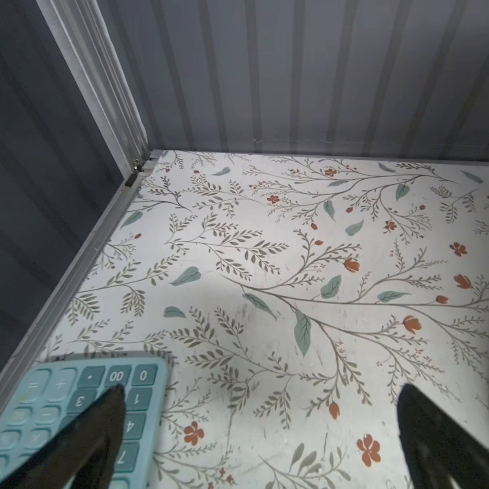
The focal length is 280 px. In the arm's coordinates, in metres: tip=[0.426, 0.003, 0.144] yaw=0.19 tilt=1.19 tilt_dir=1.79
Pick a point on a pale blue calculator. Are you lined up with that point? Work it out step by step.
Pale blue calculator: pixel (60, 388)
Spot straight below the gripper: (270, 455)
Offset right in the picture ≈ -0.161 m
Offset up in the picture ≈ 0.040 m
Picture right, in the arm's axes = (cos(yaw), sin(yaw)) = (cos(0.19), sin(0.19)) = (0.982, 0.189)
Picture up, in the arm's axes = (-sin(yaw), cos(yaw)) = (-0.189, 0.982)
Move = offset right × picture right + offset up × picture up = -0.161 × (0.982, 0.189) + 0.040 × (-0.189, 0.982) = (-0.166, 0.009) m
Goal = tip + move = (0.426, 0.003) + (-0.166, 0.009) = (0.260, 0.012) m
Length of the move = √((-0.166)² + 0.009²) = 0.166 m
Lined up (within 0.02 m)? 0.166 ≥ 0.02, so no
